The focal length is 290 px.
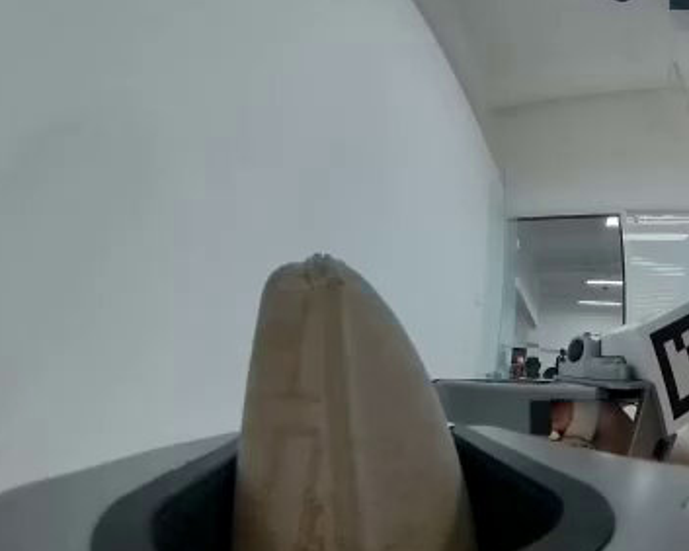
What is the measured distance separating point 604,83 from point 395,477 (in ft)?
9.012

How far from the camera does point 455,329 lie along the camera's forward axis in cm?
129.3

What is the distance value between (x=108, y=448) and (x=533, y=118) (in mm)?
3046

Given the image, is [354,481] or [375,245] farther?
[375,245]

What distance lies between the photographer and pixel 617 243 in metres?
2.094

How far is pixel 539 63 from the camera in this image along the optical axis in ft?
5.081

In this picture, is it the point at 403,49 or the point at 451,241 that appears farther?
the point at 451,241

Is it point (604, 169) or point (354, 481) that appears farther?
point (604, 169)

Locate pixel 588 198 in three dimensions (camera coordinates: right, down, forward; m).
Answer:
(2.065, -0.683, 2.019)

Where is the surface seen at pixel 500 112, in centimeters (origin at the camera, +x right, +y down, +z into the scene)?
(134.7, -144.8, 220.9)

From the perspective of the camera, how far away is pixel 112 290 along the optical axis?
33.8 centimetres

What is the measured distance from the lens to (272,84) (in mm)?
532

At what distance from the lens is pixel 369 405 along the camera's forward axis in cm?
8.4

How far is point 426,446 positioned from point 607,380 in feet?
0.476

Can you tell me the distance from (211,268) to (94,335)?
0.645 feet

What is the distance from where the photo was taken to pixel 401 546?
0.200 feet

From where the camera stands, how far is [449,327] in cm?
123.6

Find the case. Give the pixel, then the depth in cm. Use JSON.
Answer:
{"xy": [344, 475], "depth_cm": 7.2}
